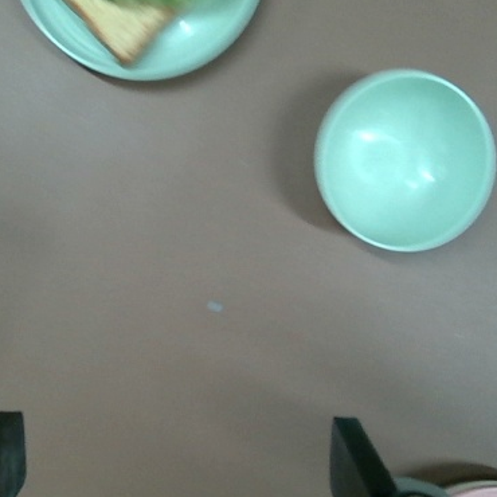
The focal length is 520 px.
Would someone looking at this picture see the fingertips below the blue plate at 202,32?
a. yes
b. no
a. yes
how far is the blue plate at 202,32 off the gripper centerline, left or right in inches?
right: 0.1 inches
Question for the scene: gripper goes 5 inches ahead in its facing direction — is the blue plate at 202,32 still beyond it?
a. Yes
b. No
a. Yes
